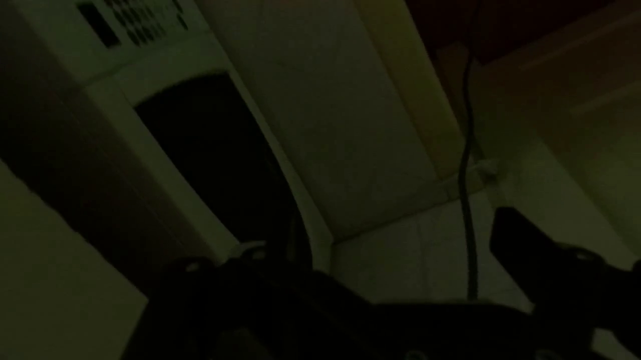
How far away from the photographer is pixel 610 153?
566mm

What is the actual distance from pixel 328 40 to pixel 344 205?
26.5 cm

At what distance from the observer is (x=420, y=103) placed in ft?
1.744

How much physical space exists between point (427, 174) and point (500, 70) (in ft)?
1.947

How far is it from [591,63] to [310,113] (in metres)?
0.696

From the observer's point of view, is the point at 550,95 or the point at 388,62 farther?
the point at 550,95

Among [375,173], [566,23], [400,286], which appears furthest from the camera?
[566,23]

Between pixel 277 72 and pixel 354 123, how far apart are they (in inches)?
5.30

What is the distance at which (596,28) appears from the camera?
958 millimetres

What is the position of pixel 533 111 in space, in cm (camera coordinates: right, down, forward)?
(43.0, -14.3, 75.3)

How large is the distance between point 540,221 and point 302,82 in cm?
36.5

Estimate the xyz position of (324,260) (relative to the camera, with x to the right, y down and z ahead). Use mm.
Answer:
(2, 124, 573)

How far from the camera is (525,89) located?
33.50 inches

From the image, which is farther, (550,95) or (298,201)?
(550,95)

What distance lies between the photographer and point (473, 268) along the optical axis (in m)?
0.349

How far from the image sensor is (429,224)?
0.569m

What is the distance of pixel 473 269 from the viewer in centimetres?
34.8

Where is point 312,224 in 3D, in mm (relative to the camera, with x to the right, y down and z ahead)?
(-17, 68, 579)

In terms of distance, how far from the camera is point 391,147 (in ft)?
1.845

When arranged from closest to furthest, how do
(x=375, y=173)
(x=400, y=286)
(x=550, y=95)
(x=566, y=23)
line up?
1. (x=400, y=286)
2. (x=375, y=173)
3. (x=550, y=95)
4. (x=566, y=23)

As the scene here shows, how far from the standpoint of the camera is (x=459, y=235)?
0.517m

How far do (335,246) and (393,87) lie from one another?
0.291m
